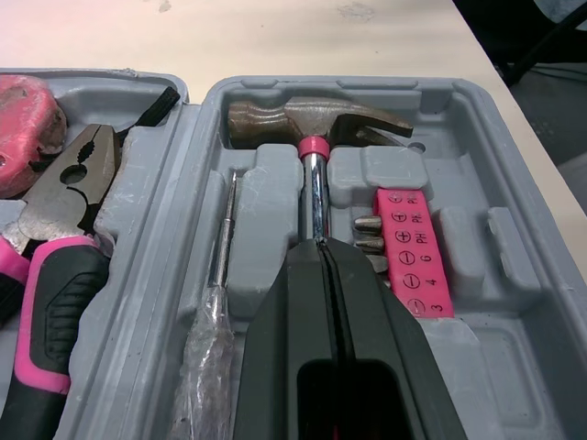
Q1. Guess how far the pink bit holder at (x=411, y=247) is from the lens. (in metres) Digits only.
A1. 0.105

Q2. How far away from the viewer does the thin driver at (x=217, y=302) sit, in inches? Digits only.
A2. 3.9

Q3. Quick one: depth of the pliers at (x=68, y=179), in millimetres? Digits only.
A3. 128

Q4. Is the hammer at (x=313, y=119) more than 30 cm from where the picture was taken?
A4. No.

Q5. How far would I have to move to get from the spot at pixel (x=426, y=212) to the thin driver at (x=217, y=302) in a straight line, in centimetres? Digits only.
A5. 6.9

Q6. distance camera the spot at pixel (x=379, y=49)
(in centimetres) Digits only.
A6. 19.7

